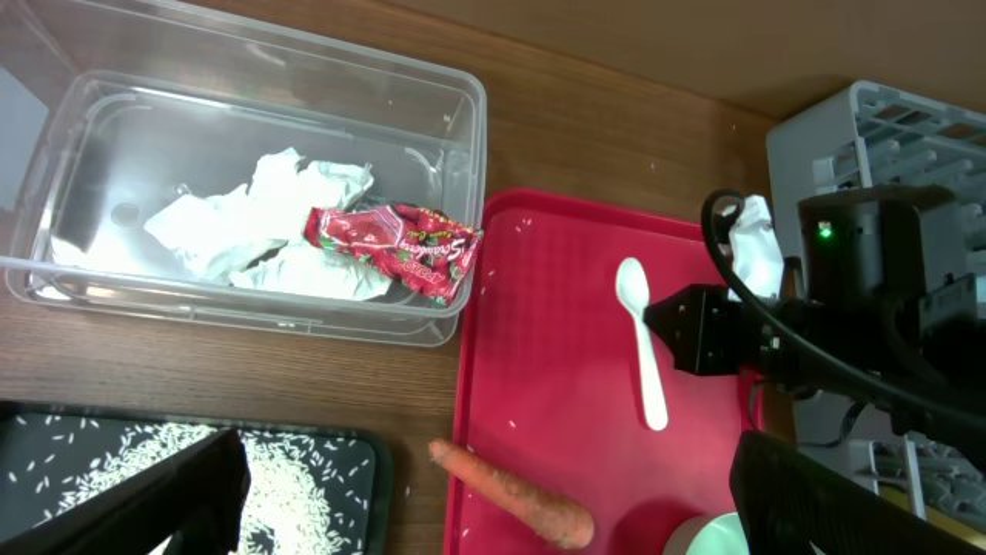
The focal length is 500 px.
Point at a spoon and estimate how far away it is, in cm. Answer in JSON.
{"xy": [632, 278], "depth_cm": 48.0}
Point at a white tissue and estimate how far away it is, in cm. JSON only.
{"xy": [316, 272], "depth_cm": 38.4}
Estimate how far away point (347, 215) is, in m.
0.361
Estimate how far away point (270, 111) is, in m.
0.420
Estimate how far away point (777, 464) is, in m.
0.081
